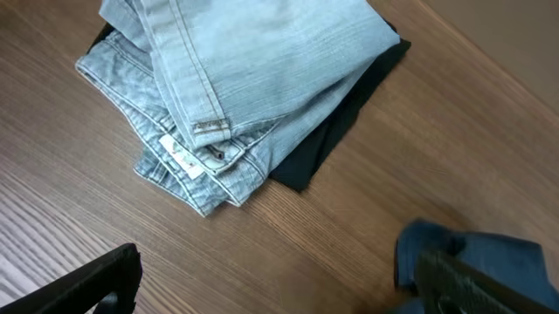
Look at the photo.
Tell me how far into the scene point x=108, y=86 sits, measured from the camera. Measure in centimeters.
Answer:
27.4
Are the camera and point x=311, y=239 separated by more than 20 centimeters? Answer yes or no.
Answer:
yes
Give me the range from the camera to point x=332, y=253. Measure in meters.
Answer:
0.336
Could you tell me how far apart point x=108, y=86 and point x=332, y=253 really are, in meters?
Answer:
0.300
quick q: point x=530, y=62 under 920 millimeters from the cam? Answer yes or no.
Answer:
yes
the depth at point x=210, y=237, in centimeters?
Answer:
31.7
